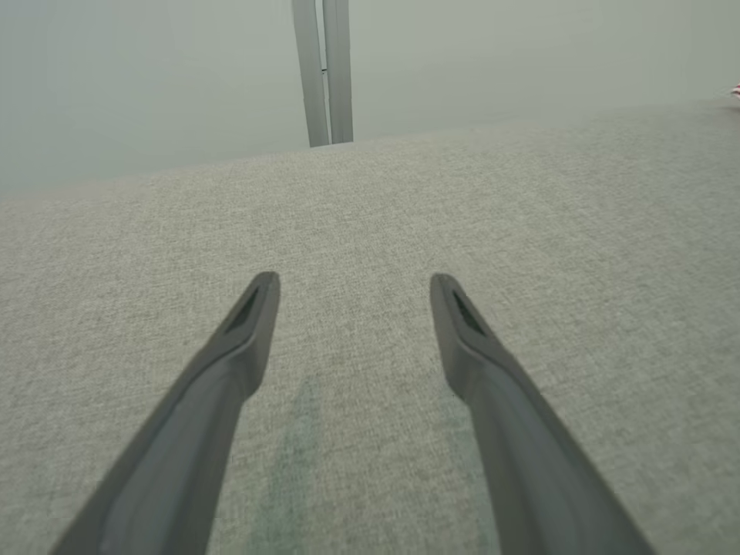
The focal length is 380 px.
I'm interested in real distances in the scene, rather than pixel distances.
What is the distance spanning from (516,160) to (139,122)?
53.9 cm

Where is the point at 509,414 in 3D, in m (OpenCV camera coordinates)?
(0.025, 0.025, 0.071)

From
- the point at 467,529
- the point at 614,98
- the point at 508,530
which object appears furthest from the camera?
the point at 614,98

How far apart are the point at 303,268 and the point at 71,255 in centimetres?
13.3

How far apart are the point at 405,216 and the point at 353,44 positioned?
0.470 m

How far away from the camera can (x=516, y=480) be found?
64mm

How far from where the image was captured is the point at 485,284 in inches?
6.54

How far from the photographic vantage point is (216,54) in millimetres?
503

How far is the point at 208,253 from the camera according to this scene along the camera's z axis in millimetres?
186

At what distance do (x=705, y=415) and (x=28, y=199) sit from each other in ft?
1.356

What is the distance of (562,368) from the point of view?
135mm

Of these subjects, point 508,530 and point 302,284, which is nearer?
point 508,530

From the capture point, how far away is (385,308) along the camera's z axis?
156 mm

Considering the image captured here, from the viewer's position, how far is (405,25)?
0.555 metres

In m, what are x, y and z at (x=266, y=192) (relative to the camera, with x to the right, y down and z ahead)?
(-0.068, -0.056, 0.241)

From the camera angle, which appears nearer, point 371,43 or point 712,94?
point 371,43

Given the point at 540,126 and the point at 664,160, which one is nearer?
the point at 664,160

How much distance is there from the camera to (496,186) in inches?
9.21

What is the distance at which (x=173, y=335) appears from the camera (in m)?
0.146

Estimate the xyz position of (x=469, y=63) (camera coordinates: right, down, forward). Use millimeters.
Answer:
(166, -358, 623)

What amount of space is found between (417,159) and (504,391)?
0.227 meters

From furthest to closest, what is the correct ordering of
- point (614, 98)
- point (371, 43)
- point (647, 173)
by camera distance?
point (614, 98) > point (371, 43) > point (647, 173)

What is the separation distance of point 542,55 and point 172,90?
613mm
